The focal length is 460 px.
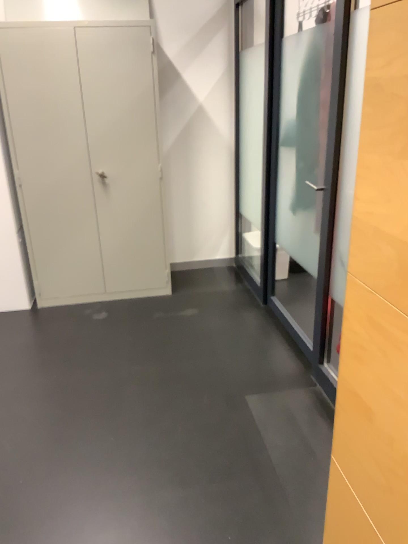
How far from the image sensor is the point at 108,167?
3150 millimetres

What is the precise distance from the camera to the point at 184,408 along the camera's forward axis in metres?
2.24

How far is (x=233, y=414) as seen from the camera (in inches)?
85.8

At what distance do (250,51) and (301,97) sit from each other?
1362 millimetres

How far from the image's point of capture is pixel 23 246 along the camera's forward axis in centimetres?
327

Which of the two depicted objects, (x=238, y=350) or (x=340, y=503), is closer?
(x=340, y=503)

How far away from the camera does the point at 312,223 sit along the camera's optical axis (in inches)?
95.9

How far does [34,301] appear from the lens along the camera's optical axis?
338 centimetres

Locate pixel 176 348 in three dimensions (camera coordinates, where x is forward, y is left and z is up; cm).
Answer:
(277, 16, -50)

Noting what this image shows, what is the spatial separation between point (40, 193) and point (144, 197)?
28.0 inches

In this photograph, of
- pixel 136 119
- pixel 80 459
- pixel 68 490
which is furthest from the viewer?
pixel 136 119

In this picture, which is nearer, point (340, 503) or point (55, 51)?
point (340, 503)

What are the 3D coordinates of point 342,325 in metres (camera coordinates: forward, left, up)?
(1.02, -0.31, -0.13)

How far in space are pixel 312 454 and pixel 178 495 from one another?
1.95 feet

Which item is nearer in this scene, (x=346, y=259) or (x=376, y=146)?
(x=376, y=146)

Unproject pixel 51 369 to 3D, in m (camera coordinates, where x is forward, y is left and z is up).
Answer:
(2.59, 0.86, -0.59)

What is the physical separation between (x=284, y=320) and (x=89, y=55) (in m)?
2.11

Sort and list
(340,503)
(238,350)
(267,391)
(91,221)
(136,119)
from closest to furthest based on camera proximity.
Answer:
(340,503)
(267,391)
(238,350)
(136,119)
(91,221)

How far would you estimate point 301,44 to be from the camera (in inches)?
130

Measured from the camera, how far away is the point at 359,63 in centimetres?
180

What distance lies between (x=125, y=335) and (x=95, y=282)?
2.21ft

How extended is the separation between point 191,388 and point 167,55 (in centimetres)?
249

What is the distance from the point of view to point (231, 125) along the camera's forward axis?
371 cm
